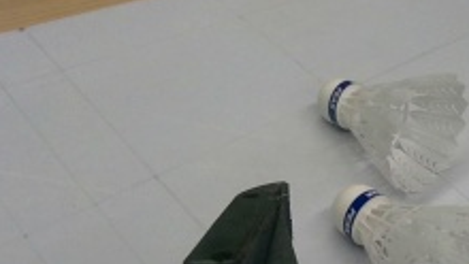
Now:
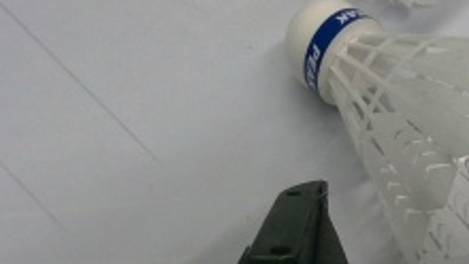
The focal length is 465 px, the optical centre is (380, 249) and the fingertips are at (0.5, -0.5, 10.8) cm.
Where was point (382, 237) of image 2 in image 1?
out of view
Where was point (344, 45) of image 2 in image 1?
[369, 208]
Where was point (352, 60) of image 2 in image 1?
[374, 216]
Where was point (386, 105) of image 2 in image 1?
[395, 239]
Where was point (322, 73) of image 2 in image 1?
[355, 224]
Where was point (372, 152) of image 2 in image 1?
out of view
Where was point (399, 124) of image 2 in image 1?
[404, 248]
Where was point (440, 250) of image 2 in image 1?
out of view
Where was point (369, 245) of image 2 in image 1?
out of view
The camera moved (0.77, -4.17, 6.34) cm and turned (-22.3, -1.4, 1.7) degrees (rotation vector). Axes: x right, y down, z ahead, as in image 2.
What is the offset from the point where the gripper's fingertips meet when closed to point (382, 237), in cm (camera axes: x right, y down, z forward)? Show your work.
Match in image 1: out of view, so can't triangulate
Depth ≈ 13.5 cm
Right of the camera = (x − centre x) × depth / focal length = (382 − 380) × 13.5 / 465 = 0.1 cm
Down from the camera = (y − centre y) × depth / focal length = (237 − 249) × 13.5 / 465 = -0.3 cm
Offset = (right, down, depth) − fingertips = (0.1, -0.3, 13.5) − (0.5, -0.5, 10.8) = (-0.4, 0.2, 2.7) cm
Would the fingertips close on that exact spot? no
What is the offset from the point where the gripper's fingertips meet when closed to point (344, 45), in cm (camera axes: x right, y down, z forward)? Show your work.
Match in image 1: (369, 208)
Lens distortion: small
Corrected for the turn = (369, 208) rotated by (22.3, 1.4, -1.7) degrees = (376, 9)
Shift in y = 9 − 45 = -36 px
Pixels from centre = 9 − 249 = -240 px
Depth = (focal length × move down − pixels from centre × move ahead) / shift = (465 × (-4.17) − (-240) × 6.34) / (-36) = (-1939.05 − (-1521.6)) / (-36) = -417.45 / (-36) = 11.6 cm
Right of the camera = (x − centre x) × depth / focal length = (344 − 380) × 11.6 / 465 = -0.9 cm
Down from the camera = (y − centre y) × depth / focal length = (45 − 249) × 11.6 / 465 = -5.1 cm
Offset = (right, down, depth) − fingertips = (-0.9, -5.1, 11.6) − (0.5, -0.5, 10.8) = (-1.4, -4.6, 0.8) cm
Would the fingertips close on that exact spot? no
